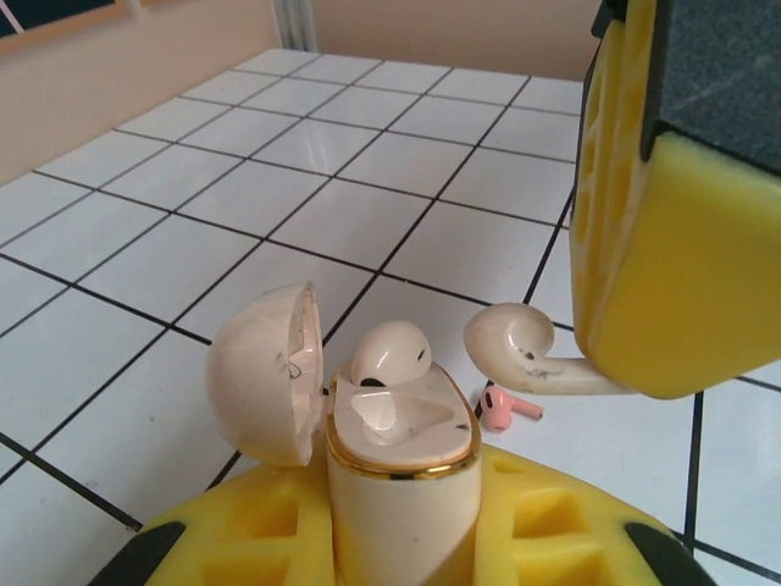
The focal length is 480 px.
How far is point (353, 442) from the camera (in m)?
0.064
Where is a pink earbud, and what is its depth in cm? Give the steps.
Location: (507, 409)
Opposite edges: (498, 431), (515, 398)
Span in the image = √((515 - 498)² + (431 - 398)²) = 37 px
Actual span ≈ 1.9 cm
Distance = focal length · actual span / span in the image = 480 · 1.9 / 37 = 24.6 cm
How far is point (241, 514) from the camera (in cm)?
6.7
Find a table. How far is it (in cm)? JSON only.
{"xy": [366, 159], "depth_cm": 45.6}
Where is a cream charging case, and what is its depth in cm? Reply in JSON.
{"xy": [397, 458], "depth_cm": 6.0}
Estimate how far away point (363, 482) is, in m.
0.060
